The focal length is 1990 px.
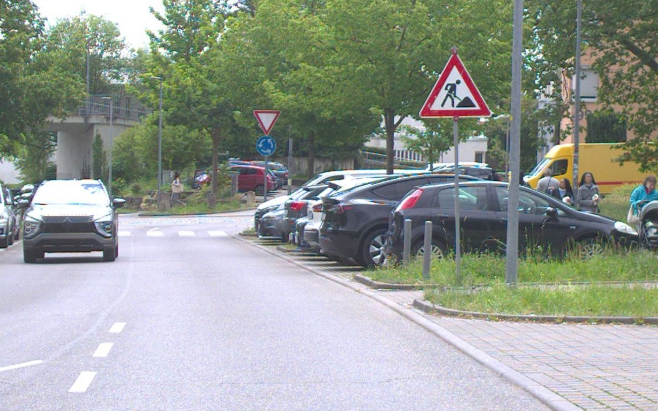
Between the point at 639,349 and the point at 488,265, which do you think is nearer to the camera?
the point at 639,349

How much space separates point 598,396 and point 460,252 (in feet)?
57.0

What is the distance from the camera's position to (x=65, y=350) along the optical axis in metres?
17.2

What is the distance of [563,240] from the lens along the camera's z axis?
30.6m

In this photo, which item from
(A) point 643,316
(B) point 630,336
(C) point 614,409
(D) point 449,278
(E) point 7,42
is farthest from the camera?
(E) point 7,42

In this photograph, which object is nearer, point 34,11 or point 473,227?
point 473,227

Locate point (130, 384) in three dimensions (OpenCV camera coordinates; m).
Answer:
(-1.42, 1.27, 14.33)

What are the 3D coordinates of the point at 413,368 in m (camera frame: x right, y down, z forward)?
(0.67, 1.27, 15.65)

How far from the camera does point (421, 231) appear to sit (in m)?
29.1

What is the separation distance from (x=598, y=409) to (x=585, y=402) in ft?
1.30

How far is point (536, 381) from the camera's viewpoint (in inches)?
557

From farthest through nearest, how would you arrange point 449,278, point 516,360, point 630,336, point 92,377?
point 449,278, point 630,336, point 516,360, point 92,377

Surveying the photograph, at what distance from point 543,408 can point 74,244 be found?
27.3 m

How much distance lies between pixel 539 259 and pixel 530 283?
5462mm

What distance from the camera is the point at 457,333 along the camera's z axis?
62.8 ft

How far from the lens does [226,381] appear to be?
14.5 m

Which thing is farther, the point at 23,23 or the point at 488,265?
the point at 23,23

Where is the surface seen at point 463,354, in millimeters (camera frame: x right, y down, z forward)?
(1149, 1266, 16965)

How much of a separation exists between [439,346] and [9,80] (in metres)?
40.8

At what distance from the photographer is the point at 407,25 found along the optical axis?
42.5 meters

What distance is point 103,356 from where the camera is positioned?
16.5 metres

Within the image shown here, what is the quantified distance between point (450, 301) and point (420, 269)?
6.71 m

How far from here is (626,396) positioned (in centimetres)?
1304
